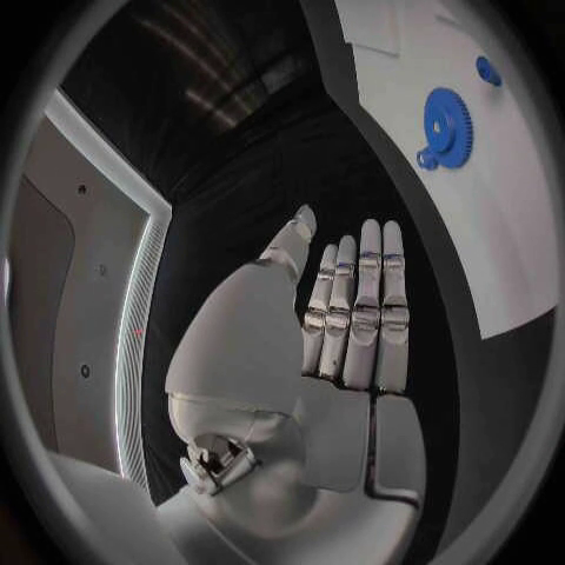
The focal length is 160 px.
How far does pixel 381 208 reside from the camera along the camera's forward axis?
0.581 meters

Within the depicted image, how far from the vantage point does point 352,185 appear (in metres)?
0.667

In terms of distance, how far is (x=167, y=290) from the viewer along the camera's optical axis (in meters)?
1.148

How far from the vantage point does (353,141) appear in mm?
713

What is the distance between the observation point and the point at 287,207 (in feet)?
2.605

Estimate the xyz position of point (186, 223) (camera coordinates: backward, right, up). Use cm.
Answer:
(-124.9, -89.0, 43.5)

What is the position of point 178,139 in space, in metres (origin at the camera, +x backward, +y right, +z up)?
(-0.941, -0.881, 0.956)

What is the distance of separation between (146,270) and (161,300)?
0.384m

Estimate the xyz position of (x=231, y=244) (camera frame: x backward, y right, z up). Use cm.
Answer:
(-91.5, -31.9, 18.5)

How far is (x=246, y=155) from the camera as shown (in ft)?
3.549

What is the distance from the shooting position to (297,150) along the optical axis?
0.865 meters

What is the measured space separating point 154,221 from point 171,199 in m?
0.282

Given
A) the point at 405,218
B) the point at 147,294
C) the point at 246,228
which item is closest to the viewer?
the point at 405,218

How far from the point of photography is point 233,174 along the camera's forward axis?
3.567 feet

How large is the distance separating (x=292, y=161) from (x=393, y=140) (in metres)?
0.817

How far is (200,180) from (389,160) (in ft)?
5.300

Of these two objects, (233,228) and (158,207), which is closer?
(233,228)

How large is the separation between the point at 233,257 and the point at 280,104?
907 mm

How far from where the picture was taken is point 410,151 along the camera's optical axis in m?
0.139

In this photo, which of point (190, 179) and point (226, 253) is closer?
point (226, 253)

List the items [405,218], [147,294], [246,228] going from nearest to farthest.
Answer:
[405,218] < [246,228] < [147,294]

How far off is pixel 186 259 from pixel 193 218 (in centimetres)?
32.0

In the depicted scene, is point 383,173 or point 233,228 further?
point 233,228
